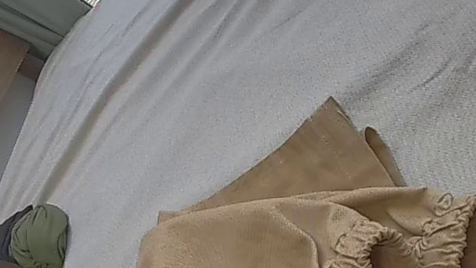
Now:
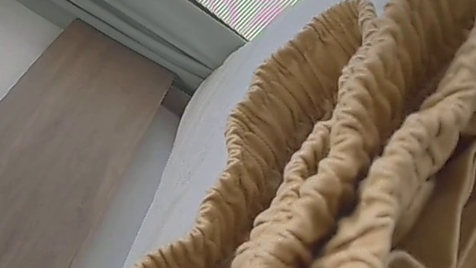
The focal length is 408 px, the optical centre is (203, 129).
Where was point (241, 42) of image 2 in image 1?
[86, 8]
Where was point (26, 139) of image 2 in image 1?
out of view
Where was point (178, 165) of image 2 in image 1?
[32, 118]
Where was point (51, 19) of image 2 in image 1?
out of view
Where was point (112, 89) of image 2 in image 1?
out of view
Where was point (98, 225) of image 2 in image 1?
out of view
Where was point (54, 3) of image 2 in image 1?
out of view
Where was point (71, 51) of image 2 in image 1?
out of view
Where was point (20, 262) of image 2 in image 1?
out of view
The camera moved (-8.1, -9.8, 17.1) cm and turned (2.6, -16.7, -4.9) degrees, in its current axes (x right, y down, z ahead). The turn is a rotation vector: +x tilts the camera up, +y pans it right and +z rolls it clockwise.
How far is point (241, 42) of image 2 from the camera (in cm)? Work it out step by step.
Same point in image 1: (86, 8)
Lens distortion: too large to triangulate
Depth by eye ≈ 124.2 cm
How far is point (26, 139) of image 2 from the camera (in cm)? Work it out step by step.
Same point in image 1: out of view, so can't triangulate
Depth by eye ≈ 103.0 cm
